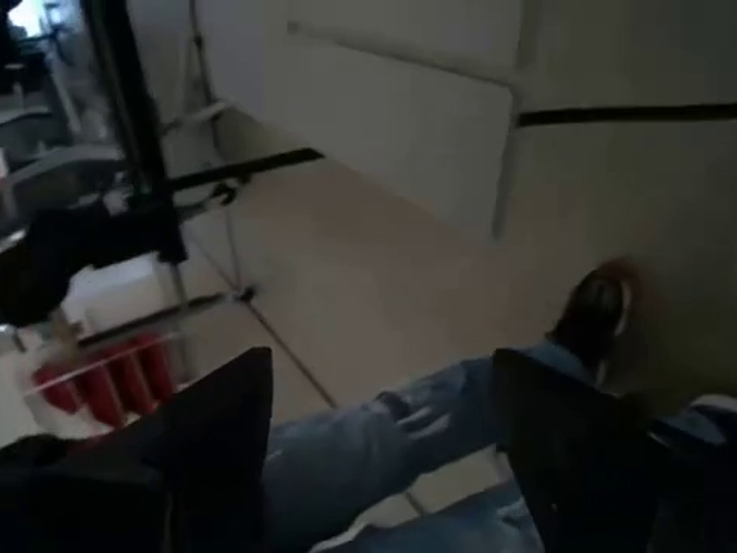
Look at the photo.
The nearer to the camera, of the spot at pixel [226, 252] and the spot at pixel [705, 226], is the spot at pixel [705, 226].
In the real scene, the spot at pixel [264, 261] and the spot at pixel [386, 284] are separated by 0.9 m, point to point.
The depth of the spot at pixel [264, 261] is 2.2 m.
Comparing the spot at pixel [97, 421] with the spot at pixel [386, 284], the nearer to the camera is the spot at pixel [386, 284].
